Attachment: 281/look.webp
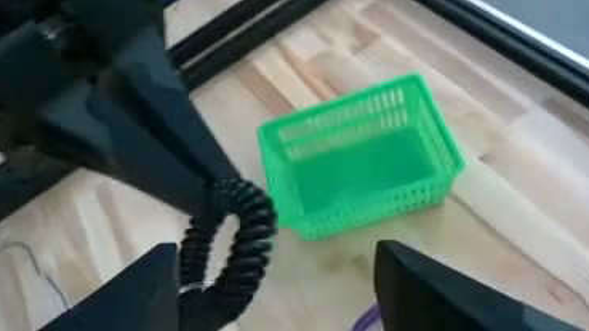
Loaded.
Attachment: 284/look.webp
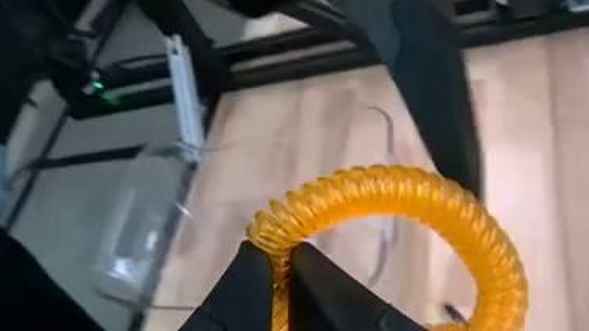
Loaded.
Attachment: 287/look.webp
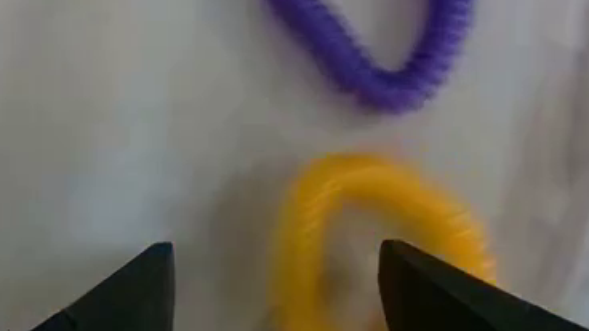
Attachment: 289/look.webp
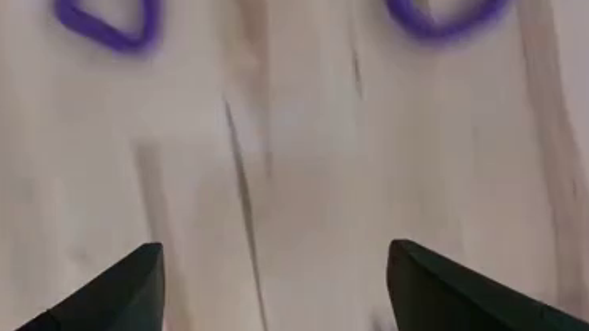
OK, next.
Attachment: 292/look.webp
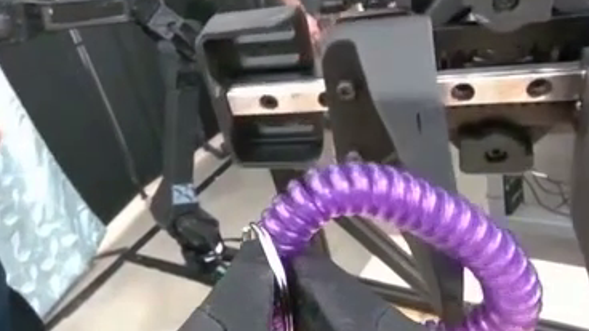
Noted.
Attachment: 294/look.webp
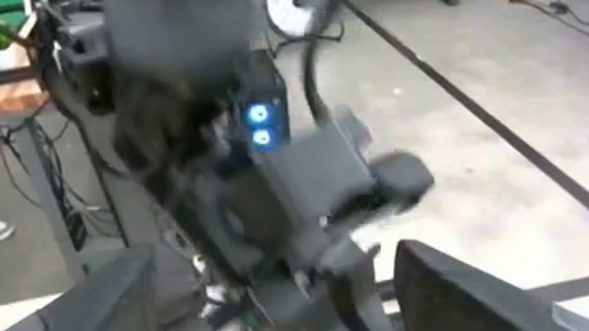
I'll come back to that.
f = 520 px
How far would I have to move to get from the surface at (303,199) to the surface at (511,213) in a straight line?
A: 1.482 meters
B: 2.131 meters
B
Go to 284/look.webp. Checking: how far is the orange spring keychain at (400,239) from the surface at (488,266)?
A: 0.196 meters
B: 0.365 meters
B
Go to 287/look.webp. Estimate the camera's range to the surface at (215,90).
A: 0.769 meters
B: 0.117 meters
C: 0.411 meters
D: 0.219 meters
B
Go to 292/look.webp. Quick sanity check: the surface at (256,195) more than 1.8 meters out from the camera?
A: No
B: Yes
B
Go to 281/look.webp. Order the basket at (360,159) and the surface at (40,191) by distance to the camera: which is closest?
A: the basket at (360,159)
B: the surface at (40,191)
A
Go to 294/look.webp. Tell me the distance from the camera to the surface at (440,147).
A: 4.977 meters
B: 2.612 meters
B
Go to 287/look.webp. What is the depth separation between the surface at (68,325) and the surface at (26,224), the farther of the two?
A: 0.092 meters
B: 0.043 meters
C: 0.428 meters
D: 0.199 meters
B
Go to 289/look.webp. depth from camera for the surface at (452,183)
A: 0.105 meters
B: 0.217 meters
B
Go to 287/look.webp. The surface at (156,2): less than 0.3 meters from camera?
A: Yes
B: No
A
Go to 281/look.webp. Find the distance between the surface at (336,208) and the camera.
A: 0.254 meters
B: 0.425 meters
B
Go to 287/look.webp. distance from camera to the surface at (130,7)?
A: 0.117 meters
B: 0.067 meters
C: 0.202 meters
A
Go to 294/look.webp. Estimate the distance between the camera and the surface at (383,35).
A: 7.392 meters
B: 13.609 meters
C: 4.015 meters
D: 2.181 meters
C
